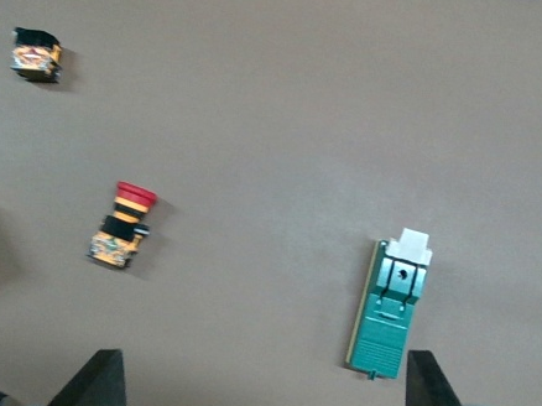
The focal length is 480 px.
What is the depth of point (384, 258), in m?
0.427
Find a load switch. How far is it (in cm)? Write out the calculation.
Position in the image: (391, 308)
Opposite edges: (370, 377), (408, 229)
Apparent size = √((408 - 370)² + (377 - 229)²) = 153 px
True size ≈ 13.8 cm
Distance = focal length × true size / apparent size = 480 × 13.8 / 153 = 43.3 cm
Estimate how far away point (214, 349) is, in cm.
44.6
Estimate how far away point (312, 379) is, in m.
0.448
